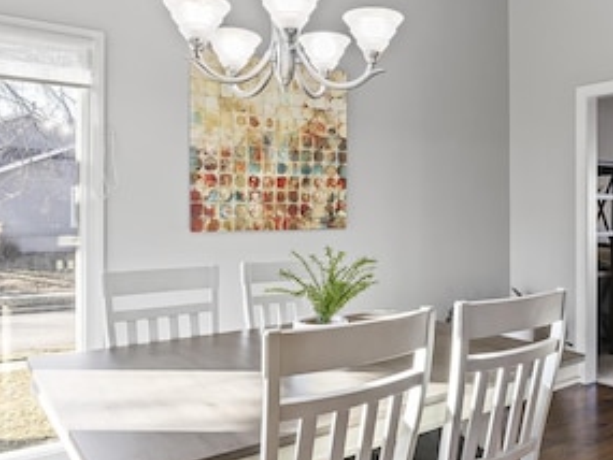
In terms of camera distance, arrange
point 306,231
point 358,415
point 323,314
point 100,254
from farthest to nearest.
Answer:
point 306,231
point 100,254
point 323,314
point 358,415

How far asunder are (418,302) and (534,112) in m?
1.61

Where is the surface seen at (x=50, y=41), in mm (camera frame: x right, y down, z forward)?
(-1139, -853, 3088)

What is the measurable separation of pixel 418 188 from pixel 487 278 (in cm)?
90

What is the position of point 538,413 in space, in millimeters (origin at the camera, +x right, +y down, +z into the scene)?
(663, 521, 1822)

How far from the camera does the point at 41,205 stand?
3.16m

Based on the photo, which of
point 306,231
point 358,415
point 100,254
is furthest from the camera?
point 306,231

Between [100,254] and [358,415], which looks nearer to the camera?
[358,415]

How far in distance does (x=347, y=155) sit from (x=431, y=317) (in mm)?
2641

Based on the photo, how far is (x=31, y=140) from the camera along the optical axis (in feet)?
10.3

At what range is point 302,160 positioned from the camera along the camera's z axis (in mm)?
3880

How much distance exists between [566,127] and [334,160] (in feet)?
5.52

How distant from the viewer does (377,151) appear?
4196 millimetres

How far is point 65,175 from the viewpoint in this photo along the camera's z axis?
321cm

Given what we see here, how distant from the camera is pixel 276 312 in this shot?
2.92 meters

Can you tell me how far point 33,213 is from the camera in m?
3.15

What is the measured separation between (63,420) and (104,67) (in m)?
2.05

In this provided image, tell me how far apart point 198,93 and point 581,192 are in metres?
2.58

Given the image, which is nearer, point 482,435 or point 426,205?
point 482,435

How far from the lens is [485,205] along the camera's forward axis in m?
4.65

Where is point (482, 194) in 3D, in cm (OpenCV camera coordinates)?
(128, -26, 464)

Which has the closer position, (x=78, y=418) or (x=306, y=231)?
(x=78, y=418)

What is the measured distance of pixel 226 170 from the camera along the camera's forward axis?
362cm
